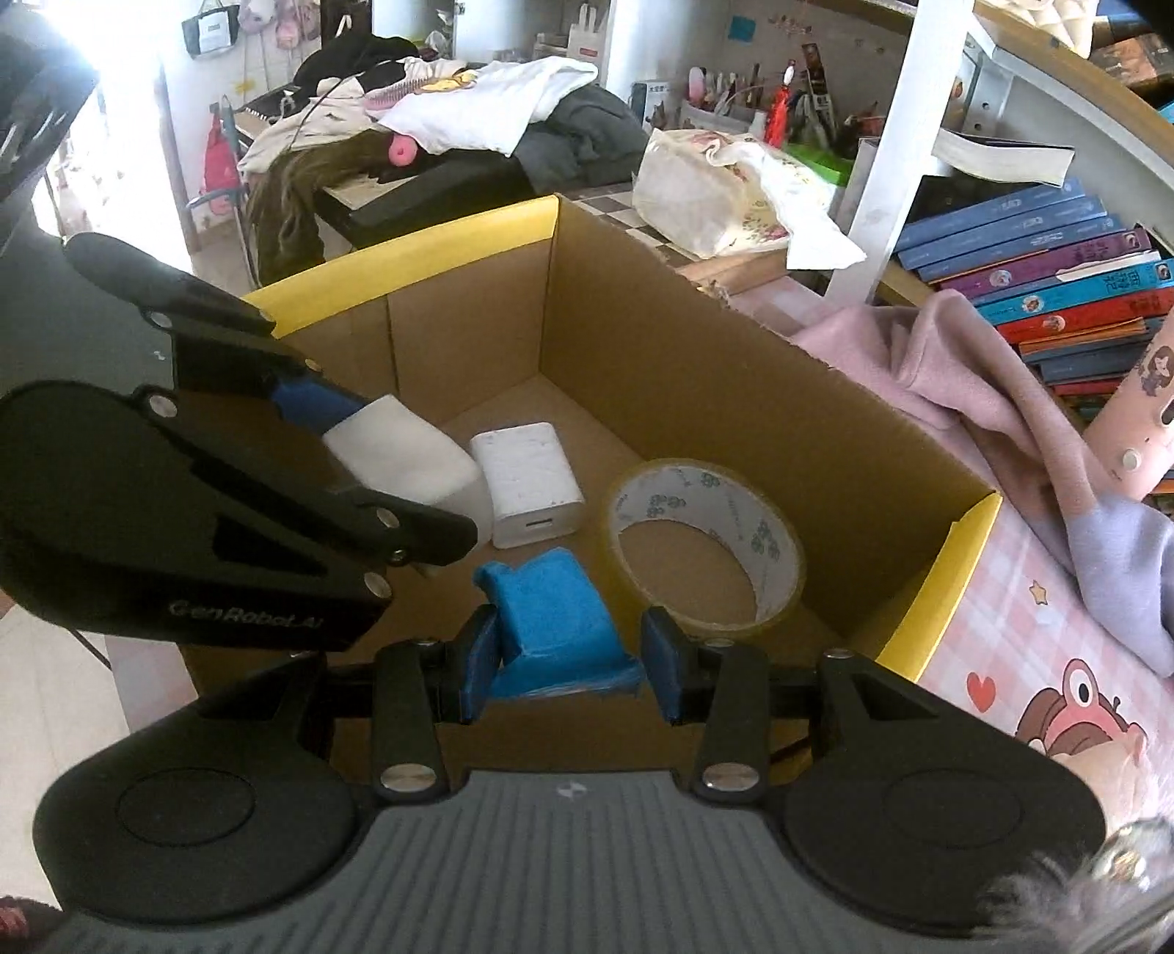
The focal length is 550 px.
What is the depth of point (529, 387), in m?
0.320
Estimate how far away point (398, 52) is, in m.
0.622
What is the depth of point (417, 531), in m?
0.141
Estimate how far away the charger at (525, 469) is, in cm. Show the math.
True span ≈ 5.5 cm
Edges: (515, 427), (543, 540)
Span in pixels = √((543 − 515)² + (540 − 427)²) = 116 px
Depth = focal length × true span / span in pixels = 550 × 5.5 / 116 = 26.1 cm
